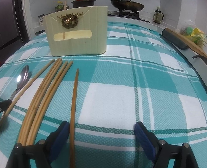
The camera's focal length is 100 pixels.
Query: If you stretched a string from the spot at pixel (68, 85) straight to the spot at pixel (132, 46), how long would it be?
a) 351 mm
b) 227 mm
c) 146 mm
Result: b
Query: Determine whether the spot at pixel (53, 64) is positioned at a distance of less than 120 mm from the camera.
a) No
b) Yes
Result: a
Query: How far is the spot at pixel (81, 39) from where the picture was taken?
a) 204 mm
b) 114 mm
Result: a
Query: Which one's nearer, the spot at pixel (129, 78) or the spot at pixel (93, 114)?
a) the spot at pixel (93, 114)
b) the spot at pixel (129, 78)
Result: a
Query: Does the spot at pixel (68, 85) fall at a range of less than 80 mm from the camera?
a) No
b) Yes
Result: a
Query: What's the camera depth reading for the spot at pixel (132, 46)?
a) 164 mm
b) 277 mm
Result: b
Query: How far is the spot at pixel (145, 28) from me, looking through this camera?
a) 272 mm
b) 1128 mm
c) 553 mm
Result: c
